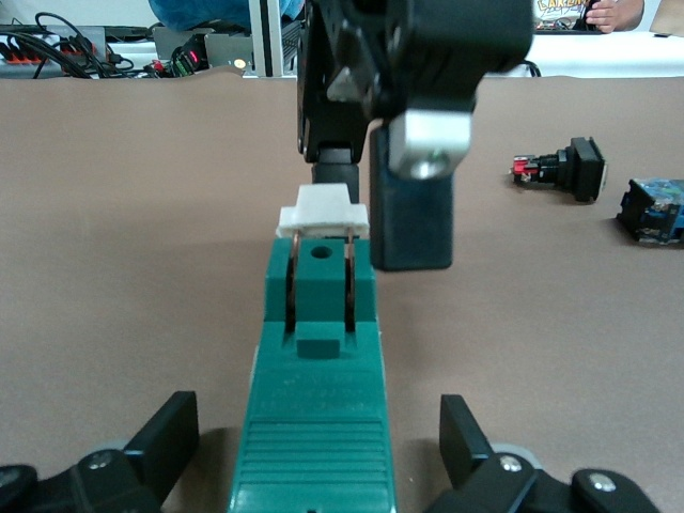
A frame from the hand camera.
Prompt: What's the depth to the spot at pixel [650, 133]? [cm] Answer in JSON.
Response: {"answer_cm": 44}

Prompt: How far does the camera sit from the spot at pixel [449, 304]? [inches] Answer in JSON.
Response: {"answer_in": 8}

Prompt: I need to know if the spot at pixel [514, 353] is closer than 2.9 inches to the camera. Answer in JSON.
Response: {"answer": false}

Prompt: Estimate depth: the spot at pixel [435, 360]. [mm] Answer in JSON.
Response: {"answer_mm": 179}

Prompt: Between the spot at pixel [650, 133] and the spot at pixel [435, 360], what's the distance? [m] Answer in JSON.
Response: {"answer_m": 0.43}

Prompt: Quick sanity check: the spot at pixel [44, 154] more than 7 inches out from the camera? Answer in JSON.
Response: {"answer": true}

